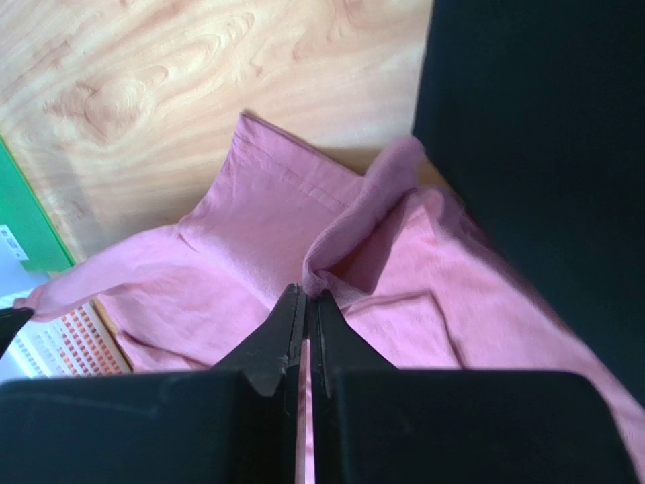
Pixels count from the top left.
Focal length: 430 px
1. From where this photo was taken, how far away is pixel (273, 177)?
In camera coordinates, pixel (273, 177) has a depth of 28.2 centimetres.
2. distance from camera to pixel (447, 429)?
The depth of pixel (447, 429) is 3.1 centimetres.
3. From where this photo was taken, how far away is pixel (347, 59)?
Measured from the camera, pixel (347, 59) is 21.4 centimetres away.
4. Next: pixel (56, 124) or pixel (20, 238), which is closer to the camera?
Between pixel (56, 124) and pixel (20, 238), the one more in the foreground is pixel (56, 124).
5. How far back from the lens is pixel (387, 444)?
The scene depth at pixel (387, 444) is 3.0 centimetres.
